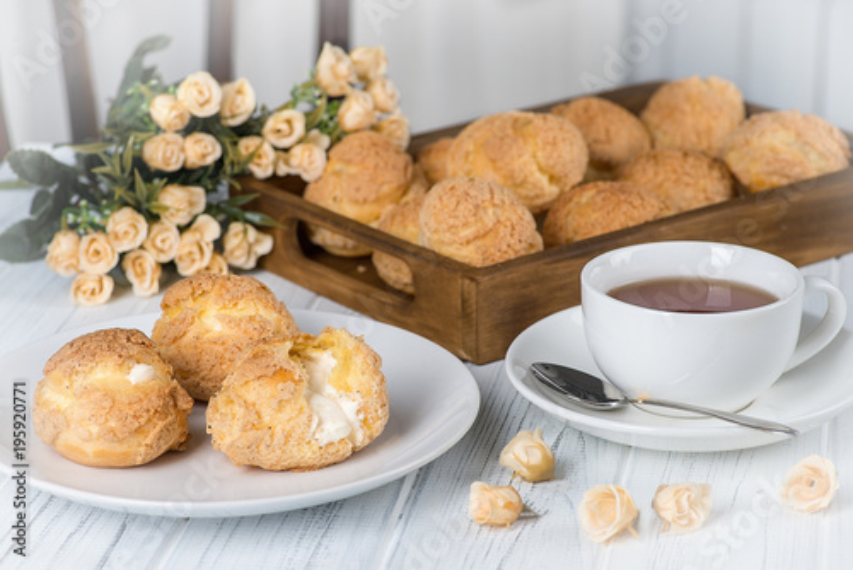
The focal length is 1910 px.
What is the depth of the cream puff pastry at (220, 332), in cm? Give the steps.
Edges: (166, 360), (266, 284)
Actual size across the view ≈ 5.9 cm
Size in pixels = √((266 - 166)² + (360 - 284)²) = 126 px
Depth = focal length × actual size / size in pixels = 1910 × 5.9 / 126 = 89.4 cm
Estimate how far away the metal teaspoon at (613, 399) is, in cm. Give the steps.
Edges: (530, 365), (796, 436)
Actual size across the view ≈ 12.4 cm
Size in pixels = √((796 - 530)² + (436 - 365)²) = 275 px
Depth = focal length × actual size / size in pixels = 1910 × 12.4 / 275 = 86.1 cm
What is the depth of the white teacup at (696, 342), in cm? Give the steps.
Edges: (579, 279), (845, 317)
Actual size across the view ≈ 11.9 cm
Size in pixels = √((845 - 579)² + (317 - 279)²) = 269 px
Depth = focal length × actual size / size in pixels = 1910 × 11.9 / 269 = 84.5 cm
